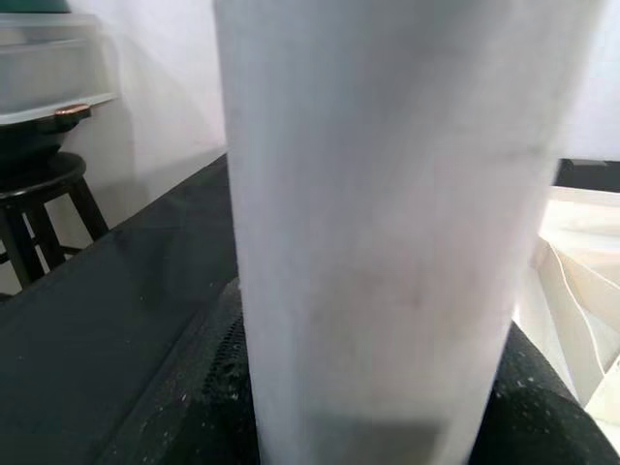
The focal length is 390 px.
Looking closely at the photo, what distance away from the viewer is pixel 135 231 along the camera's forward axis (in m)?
0.44

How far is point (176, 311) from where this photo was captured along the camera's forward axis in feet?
1.08

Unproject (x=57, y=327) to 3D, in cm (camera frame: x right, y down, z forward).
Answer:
(-20.1, 7.9, 31.2)

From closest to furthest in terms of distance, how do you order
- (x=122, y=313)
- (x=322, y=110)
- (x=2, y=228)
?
(x=322, y=110)
(x=122, y=313)
(x=2, y=228)

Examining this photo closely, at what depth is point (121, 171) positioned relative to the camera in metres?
0.96

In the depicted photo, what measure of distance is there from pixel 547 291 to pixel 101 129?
3.067 feet

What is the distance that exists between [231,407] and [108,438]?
0.23 m

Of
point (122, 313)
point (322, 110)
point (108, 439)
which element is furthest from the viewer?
point (122, 313)

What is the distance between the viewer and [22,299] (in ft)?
1.12

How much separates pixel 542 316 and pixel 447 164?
0.31 meters

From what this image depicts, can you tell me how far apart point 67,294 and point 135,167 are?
666 mm

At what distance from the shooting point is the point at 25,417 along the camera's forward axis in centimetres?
24.6

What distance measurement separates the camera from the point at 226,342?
6.7cm

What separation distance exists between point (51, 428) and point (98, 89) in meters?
0.78

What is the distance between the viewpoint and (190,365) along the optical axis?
0.208 feet

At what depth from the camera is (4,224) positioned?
78.8cm

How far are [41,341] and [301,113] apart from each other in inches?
13.42

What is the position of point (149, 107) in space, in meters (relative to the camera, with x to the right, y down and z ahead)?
(-0.353, -0.268, 0.861)

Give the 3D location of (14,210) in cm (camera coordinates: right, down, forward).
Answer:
(-59.7, -3.7, 79.0)

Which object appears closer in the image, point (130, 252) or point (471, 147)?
point (471, 147)

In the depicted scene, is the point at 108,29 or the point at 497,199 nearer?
the point at 497,199

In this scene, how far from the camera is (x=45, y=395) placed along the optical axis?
259 millimetres

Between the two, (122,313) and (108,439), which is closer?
(108,439)
